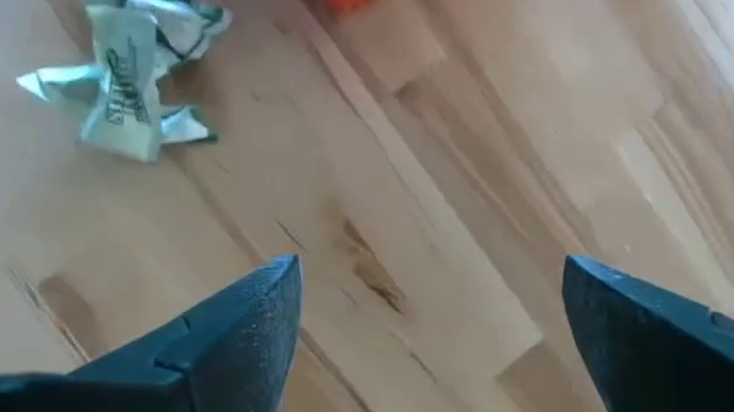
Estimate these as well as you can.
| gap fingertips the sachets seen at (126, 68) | 16 cm |
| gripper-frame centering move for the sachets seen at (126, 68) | left by 12 cm; up by 4 cm |
